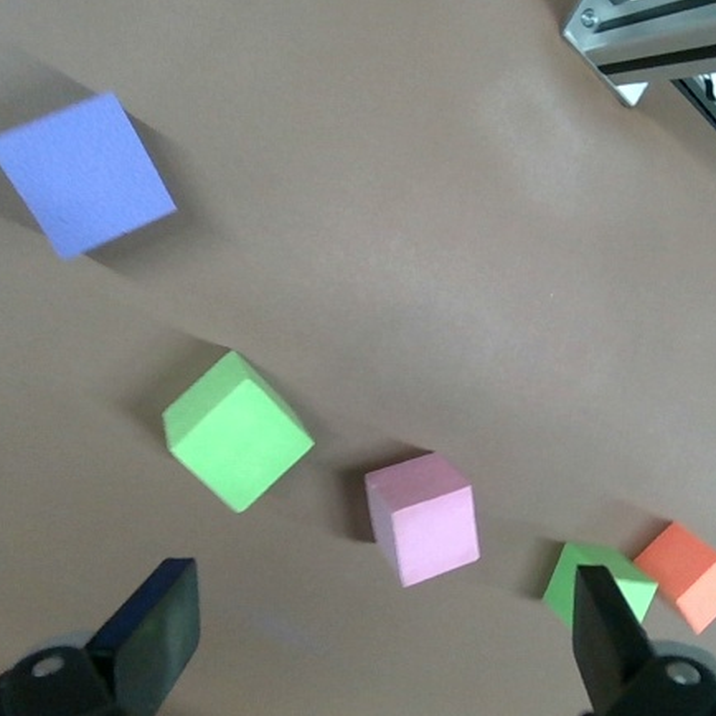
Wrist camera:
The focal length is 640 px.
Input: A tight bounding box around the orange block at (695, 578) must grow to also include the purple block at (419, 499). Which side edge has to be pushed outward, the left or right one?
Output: Left.
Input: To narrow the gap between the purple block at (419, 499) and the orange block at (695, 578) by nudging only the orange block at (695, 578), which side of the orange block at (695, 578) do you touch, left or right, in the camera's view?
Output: Right.
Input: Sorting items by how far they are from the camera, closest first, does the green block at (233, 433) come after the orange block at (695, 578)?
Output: No.
